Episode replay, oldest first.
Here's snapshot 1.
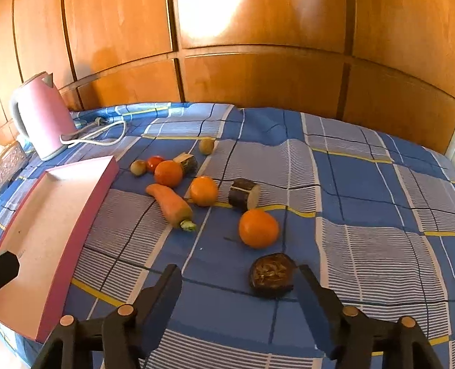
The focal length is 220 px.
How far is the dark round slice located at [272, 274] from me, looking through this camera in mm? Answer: 163
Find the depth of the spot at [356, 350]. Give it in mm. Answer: 43
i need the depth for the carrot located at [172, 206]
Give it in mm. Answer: 233
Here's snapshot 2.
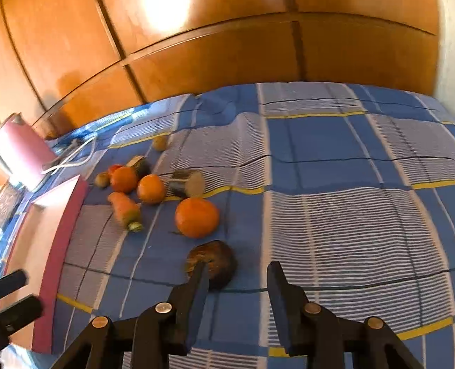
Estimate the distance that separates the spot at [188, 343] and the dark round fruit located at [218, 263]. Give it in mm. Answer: 93
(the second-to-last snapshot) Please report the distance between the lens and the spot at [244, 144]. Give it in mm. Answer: 366
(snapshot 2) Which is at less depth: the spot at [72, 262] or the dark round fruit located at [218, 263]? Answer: dark round fruit located at [218, 263]
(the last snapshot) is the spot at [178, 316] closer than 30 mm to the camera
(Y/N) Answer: N
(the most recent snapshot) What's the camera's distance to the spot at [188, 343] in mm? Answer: 62
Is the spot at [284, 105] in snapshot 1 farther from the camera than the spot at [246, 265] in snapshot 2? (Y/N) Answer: Y
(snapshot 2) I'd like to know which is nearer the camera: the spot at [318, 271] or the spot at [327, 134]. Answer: spot at [318, 271]
